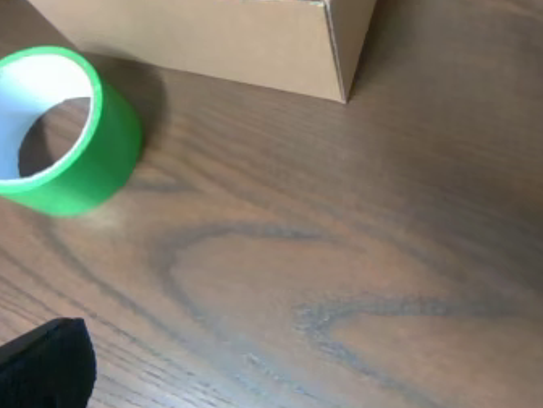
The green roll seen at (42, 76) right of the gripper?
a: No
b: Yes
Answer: a: No
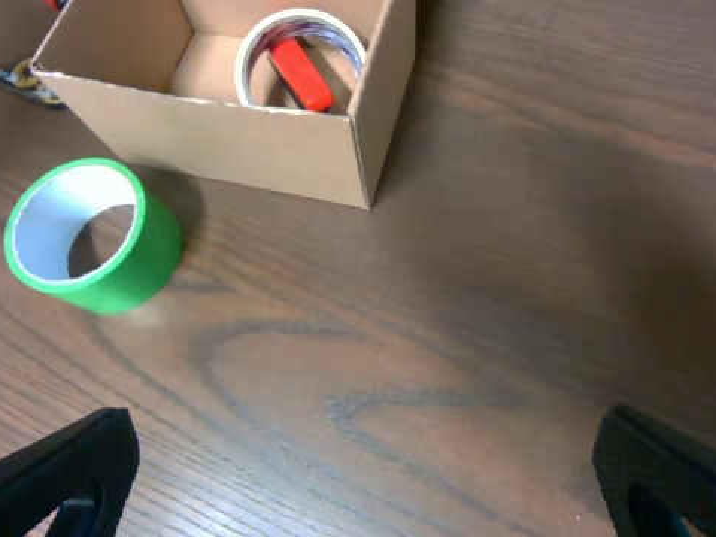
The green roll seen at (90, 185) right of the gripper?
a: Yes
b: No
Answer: b: No
